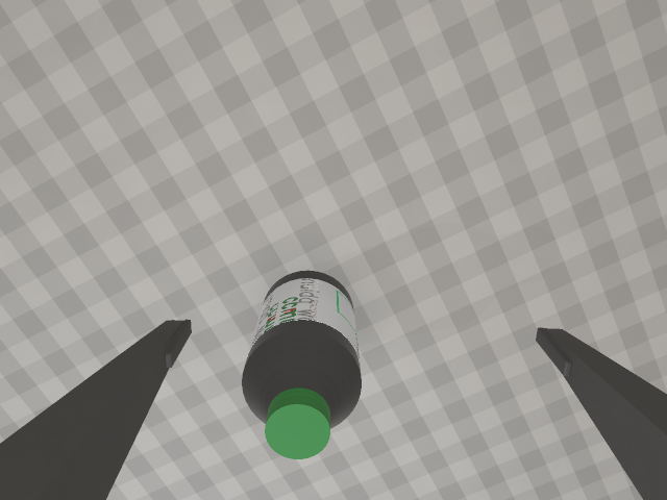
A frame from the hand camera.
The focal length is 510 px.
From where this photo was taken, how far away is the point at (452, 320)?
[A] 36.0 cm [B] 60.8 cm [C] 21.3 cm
A
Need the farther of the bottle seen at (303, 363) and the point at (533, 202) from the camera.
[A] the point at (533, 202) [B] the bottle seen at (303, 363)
A
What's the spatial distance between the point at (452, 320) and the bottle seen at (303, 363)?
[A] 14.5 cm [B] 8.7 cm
A
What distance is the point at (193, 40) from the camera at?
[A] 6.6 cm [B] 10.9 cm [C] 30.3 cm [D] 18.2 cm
C
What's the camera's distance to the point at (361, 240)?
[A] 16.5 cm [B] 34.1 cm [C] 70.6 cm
B
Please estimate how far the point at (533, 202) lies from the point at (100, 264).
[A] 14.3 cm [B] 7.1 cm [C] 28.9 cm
C
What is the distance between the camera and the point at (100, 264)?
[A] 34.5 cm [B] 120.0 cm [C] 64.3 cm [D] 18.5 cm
A
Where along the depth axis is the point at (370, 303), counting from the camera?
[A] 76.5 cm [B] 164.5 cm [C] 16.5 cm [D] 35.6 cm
D
